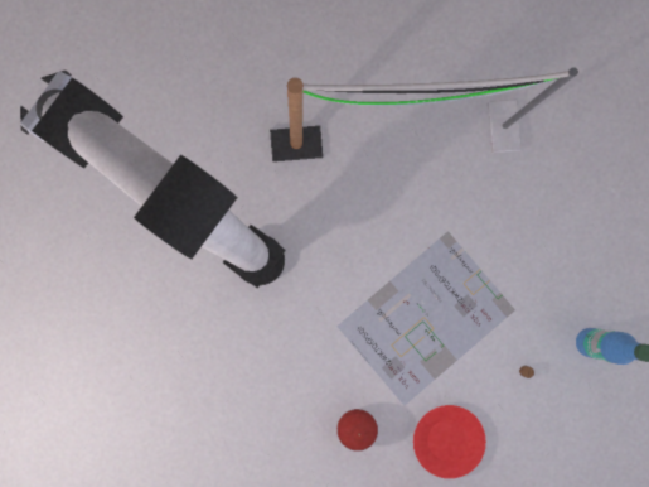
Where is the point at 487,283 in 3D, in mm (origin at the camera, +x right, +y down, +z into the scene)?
(329, 81, 1411)

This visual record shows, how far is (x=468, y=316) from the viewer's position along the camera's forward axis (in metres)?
1.406

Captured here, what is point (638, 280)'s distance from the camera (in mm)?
1423

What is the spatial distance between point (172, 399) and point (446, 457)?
56.2 cm

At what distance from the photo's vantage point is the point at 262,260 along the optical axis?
3.750ft

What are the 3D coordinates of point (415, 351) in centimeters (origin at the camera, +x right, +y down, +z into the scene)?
(18.3, 21.7, 139.7)

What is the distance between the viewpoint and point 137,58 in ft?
4.644

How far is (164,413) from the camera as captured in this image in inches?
54.00

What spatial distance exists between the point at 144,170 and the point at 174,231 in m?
0.090

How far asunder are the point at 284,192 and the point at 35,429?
68.6 centimetres

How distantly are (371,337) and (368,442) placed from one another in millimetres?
206

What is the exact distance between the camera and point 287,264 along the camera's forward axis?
4.592ft

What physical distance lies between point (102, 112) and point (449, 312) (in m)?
0.818

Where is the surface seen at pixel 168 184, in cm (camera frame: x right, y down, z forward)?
(-16.2, -6.1, 71.7)

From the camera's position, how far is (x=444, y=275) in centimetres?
140.9

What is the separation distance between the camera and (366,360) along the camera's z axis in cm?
139.3

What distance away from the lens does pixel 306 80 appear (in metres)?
1.425
